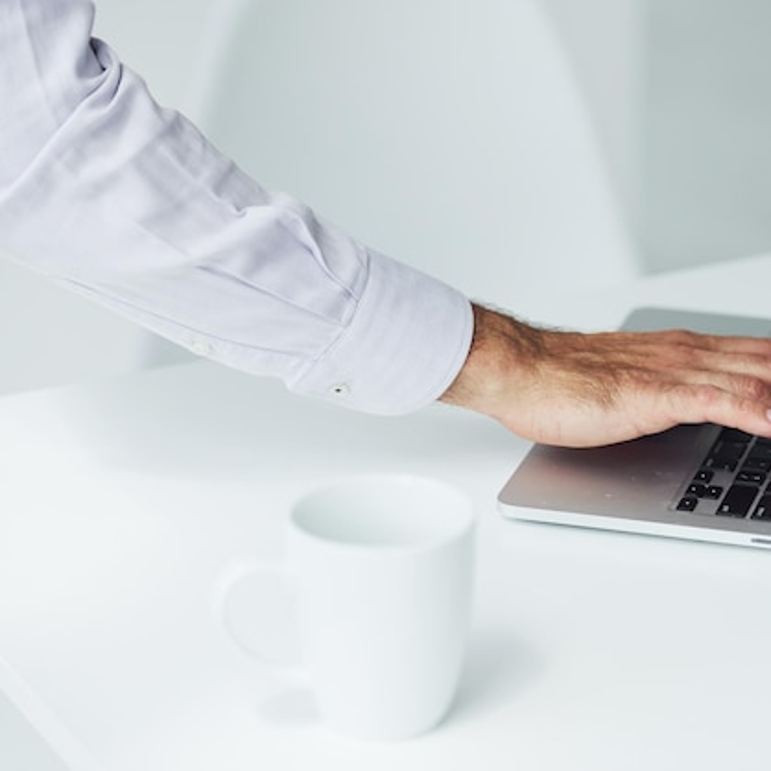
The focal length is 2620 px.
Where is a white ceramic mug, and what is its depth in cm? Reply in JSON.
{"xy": [379, 600], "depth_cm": 109.6}
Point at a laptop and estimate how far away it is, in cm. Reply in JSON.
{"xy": [759, 476], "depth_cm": 134.0}
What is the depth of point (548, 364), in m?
1.392
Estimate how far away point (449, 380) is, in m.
1.368
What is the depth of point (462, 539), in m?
1.107
